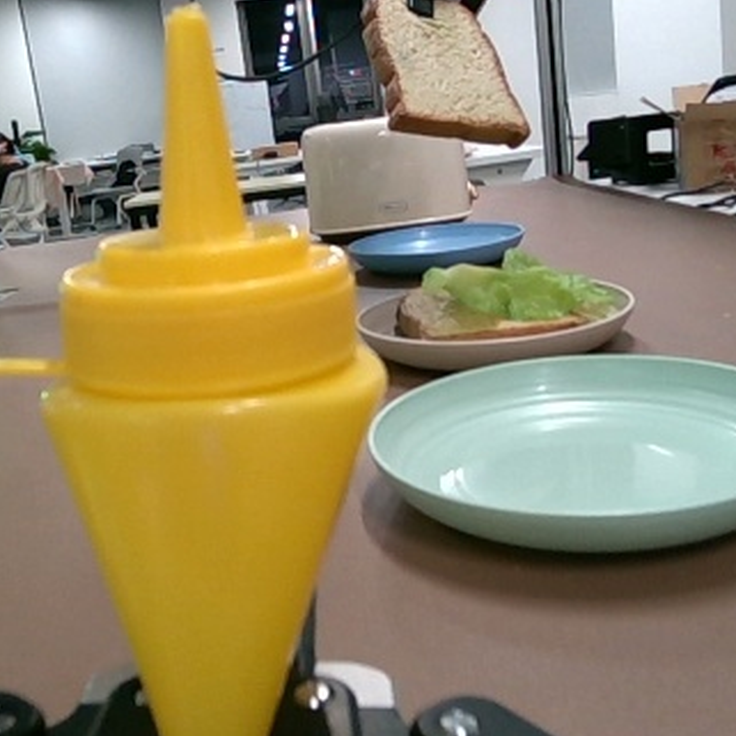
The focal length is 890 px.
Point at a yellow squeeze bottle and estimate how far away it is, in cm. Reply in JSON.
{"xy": [207, 413], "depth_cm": 9.3}
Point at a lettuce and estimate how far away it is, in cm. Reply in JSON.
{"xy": [523, 287], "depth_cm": 62.8}
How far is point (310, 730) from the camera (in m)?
0.111
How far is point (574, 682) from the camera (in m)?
0.264
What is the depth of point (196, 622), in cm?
9.9
